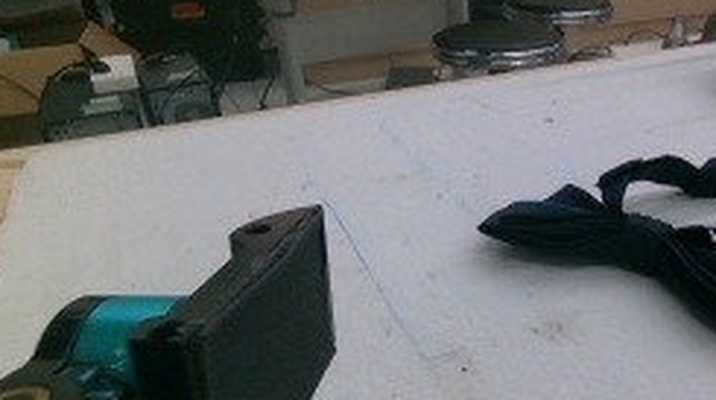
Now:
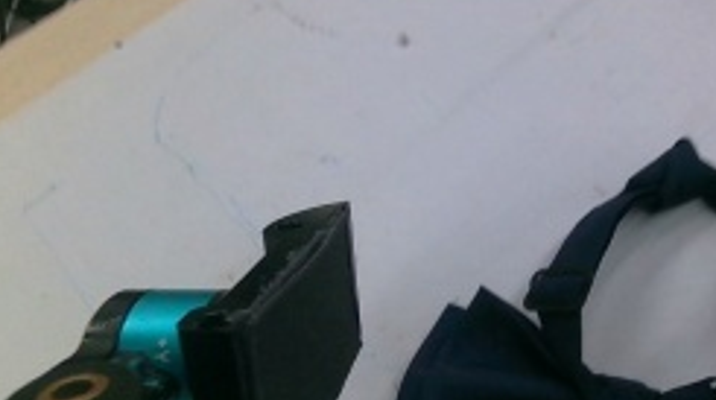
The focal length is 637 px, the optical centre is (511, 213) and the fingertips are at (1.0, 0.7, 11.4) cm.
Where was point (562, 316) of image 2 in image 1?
[613, 184]
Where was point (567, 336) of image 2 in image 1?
[614, 192]
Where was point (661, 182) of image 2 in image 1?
[698, 172]
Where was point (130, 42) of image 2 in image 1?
[380, 97]
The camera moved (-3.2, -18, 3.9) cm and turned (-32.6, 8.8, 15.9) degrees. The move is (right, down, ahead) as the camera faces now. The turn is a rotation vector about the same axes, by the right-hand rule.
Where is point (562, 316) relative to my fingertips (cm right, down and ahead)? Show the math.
Match in image 1: (613, 184)
Lens distortion: small
Without the rotation = (613, 184) rotated by (32.6, -8.8, -15.9) degrees = (451, -249)
Disparity in y = -249 - 316 = -565 px
Pixels from centre = -249 - 213 = -462 px
Depth = (focal length × move down - pixels from centre × move ahead) / disparity = (637 × (-18) - (-462) × 3.9) / (-565) = (-11466 - (-1801.8)) / (-565) = -9664.2 / (-565) = 17.1 cm
Right of the camera = (x - centre x) × depth / focal length = (562 - 511) × 17.1 / 637 = 1.4 cm
Down from the camera = (y - centre y) × depth / focal length = (316 - 213) × 17.1 / 637 = 2.8 cm
Offset = (right, down, depth) - fingertips = (1.4, 2.8, 17.1) - (1.0, 0.7, 11.4) = (0.4, 2.1, 5.7) cm
If I closed now, would that point be between the fingertips? no
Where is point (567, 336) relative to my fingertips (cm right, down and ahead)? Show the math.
Match in image 1: (614, 192)
Lens distortion: small
Without the rotation = (614, 192) rotated by (32.6, -8.8, -15.9) degrees = (455, -238)
Disparity in y = -238 - 336 = -574 px
Pixels from centre = -238 - 213 = -451 px
Depth = (focal length × move down - pixels from centre × move ahead) / disparity = (637 × (-18) - (-451) × 3.9) / (-574) = (-11466 - (-1758.9)) / (-574) = -9707.1 / (-574) = 16.9 cm
Right of the camera = (x - centre x) × depth / focal length = (567 - 511) × 16.9 / 637 = 1.5 cm
Down from the camera = (y - centre y) × depth / focal length = (336 - 213) × 16.9 / 637 = 3.3 cm
Offset = (right, down, depth) - fingertips = (1.5, 3.3, 16.9) - (1.0, 0.7, 11.4) = (0.5, 2.6, 5.5) cm
If I closed now, would that point be between the fingertips? no
